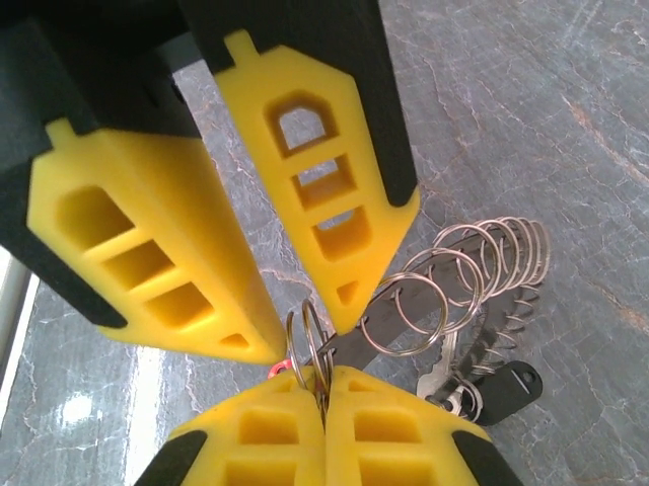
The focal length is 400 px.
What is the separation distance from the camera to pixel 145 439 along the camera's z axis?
0.202 m

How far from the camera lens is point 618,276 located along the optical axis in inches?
9.75

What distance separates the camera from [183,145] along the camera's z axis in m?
0.093

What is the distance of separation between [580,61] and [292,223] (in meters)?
0.385

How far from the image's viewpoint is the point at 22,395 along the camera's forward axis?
21.1 cm

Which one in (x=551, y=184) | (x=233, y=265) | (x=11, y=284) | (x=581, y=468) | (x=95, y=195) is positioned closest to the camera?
(x=95, y=195)

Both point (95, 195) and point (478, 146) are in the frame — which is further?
point (478, 146)

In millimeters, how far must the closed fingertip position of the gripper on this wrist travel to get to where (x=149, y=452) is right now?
158

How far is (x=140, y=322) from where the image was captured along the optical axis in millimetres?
76

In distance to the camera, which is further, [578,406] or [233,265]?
[578,406]

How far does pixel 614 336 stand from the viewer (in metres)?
0.230

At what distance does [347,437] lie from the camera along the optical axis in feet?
0.205

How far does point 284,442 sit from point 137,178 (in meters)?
0.053

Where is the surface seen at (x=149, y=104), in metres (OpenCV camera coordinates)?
(-0.037, -0.028, 0.081)

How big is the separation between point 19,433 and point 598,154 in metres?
0.407

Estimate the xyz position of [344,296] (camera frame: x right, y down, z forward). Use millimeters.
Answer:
(3, 12, 84)

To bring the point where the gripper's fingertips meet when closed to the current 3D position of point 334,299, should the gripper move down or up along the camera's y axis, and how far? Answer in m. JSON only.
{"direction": "up", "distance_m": 0.023}

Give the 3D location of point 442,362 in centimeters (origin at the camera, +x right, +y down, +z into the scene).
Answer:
(6.2, 6.7, 21.5)

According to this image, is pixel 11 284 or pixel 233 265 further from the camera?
pixel 11 284

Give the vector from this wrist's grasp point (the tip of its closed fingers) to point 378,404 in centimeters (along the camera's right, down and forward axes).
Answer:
(0.9, -0.5, -2.0)

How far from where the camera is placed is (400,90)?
0.323 metres

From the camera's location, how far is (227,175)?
0.923 feet

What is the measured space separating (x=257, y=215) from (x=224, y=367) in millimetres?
99

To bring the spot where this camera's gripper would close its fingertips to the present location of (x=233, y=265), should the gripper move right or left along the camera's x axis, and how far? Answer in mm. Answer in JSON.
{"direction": "left", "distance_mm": 21}

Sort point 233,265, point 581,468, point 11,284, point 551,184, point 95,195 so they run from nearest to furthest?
point 95,195
point 233,265
point 581,468
point 11,284
point 551,184

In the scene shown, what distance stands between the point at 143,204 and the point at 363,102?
0.039 meters

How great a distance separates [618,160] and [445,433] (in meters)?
0.314
